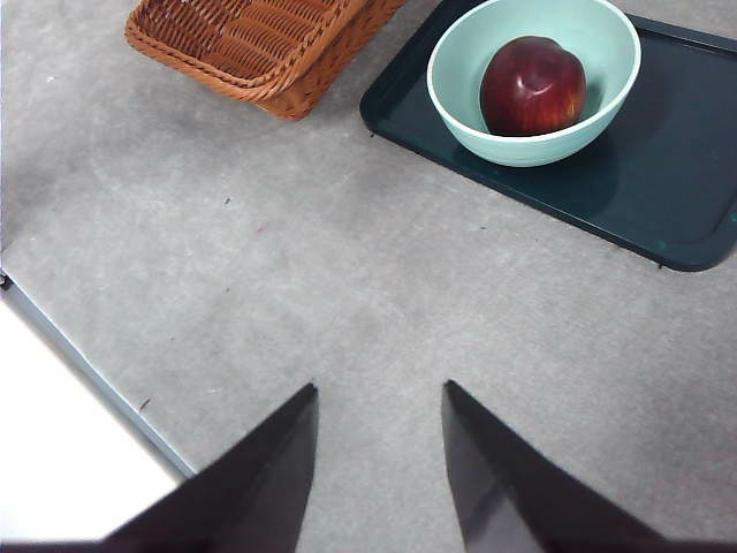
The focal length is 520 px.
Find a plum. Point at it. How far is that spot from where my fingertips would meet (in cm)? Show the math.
Where the fingertips would meet: pixel (382, 399), depth ≈ 12.3 cm
Plum: pixel (532, 85), depth ≈ 30.0 cm
Ahead = object depth − fingertip depth = 30.0 − 12.3 = 17.7 cm
Right of the fingertips ≈ 8.8 cm
Down from the fingertips ≈ -13.9 cm
Total distance = √(ahead² + right² + down²) = √(17.7² + 8.8² + (-13.9)²) = 24.2 cm
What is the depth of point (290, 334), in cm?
33.6
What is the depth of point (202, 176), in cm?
42.0
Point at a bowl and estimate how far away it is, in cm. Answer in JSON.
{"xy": [453, 81], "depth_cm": 33.9}
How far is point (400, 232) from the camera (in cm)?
34.9
